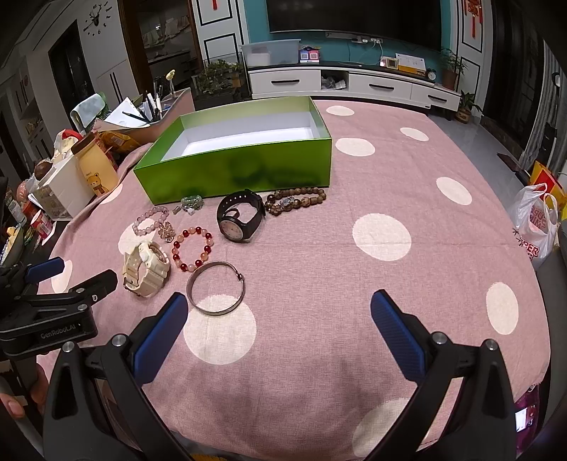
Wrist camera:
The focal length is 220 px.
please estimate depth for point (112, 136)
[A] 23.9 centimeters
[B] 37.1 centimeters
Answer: B
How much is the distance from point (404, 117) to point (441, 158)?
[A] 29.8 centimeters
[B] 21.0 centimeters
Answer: B
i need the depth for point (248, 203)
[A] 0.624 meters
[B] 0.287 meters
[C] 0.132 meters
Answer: B
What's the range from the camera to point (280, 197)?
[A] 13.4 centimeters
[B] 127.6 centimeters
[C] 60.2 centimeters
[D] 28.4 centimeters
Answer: D
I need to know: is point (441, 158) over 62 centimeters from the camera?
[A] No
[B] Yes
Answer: A
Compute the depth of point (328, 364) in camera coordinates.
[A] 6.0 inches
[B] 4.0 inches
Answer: A
